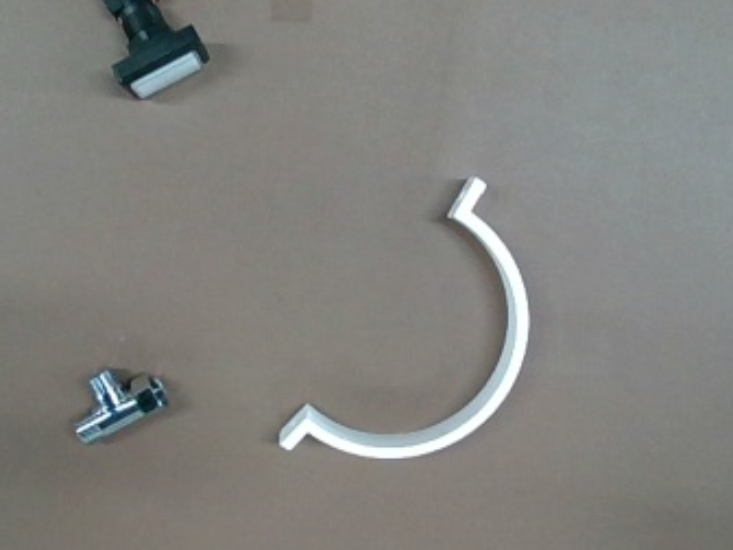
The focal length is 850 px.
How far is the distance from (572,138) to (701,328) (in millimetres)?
140

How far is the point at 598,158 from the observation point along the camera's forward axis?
20.26 inches

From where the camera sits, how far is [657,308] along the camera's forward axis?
0.527m

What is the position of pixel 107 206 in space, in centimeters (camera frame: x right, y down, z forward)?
(-15.3, -4.0, 49.5)

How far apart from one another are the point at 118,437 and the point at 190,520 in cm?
7.0

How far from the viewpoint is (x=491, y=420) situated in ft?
1.725

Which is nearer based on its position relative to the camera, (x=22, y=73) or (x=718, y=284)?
(x=22, y=73)

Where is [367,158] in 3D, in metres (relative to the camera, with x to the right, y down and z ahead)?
(-0.001, -0.066, 0.504)

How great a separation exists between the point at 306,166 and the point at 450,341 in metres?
0.135

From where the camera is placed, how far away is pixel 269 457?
517 millimetres

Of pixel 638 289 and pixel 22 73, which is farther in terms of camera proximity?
pixel 638 289

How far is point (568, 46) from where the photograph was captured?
1.663 feet

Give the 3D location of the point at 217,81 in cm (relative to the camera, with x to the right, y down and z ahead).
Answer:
(-8.7, -11.0, 49.3)

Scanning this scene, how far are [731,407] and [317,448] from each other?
0.256 metres

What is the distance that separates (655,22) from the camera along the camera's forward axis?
0.509m

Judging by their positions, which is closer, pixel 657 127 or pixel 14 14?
pixel 14 14

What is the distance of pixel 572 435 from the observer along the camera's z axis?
0.531 meters

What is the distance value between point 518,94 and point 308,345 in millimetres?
188

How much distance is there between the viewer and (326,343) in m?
0.513

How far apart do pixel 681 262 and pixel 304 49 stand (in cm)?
25.5

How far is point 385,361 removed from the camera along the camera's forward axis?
1.696ft
